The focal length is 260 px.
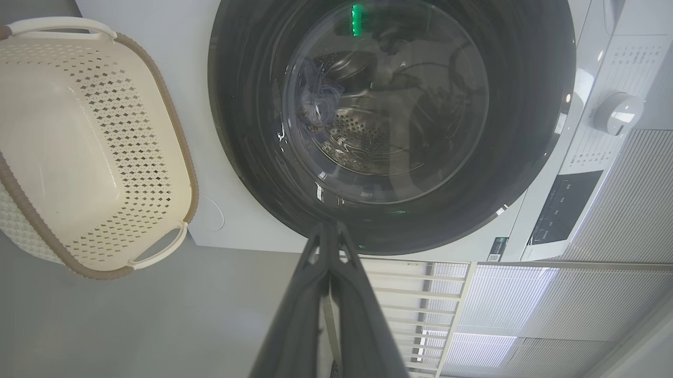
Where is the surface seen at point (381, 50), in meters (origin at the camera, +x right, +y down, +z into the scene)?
(0.062, -0.184, 0.358)

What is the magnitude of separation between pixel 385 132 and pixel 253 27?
0.761 ft

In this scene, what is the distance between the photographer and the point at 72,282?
37.6 cm

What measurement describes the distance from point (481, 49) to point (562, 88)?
10.0 centimetres

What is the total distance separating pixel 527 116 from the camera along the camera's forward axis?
0.308 m

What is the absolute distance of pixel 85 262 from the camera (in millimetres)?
318

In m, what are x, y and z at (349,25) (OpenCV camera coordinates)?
(0.016, -0.208, 0.338)

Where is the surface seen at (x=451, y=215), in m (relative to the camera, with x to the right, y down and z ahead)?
(0.177, 0.050, 0.403)

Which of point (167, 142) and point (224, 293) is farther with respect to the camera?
point (224, 293)

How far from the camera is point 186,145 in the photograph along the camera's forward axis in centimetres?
44.0

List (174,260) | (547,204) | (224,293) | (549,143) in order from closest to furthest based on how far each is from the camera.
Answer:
(549,143) < (547,204) < (174,260) < (224,293)

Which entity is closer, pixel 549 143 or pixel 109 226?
pixel 549 143

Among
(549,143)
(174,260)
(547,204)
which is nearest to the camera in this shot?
(549,143)

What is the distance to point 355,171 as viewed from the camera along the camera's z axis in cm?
44.5

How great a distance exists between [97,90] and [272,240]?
0.395m

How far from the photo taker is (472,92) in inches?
13.67

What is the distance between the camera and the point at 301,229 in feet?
1.454

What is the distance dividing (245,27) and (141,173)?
0.320 metres

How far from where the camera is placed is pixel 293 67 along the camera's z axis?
361mm

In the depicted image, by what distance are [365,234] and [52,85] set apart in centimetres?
52.5

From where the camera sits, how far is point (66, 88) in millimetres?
371

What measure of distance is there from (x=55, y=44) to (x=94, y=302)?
0.387 metres

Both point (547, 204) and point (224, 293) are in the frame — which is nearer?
point (547, 204)
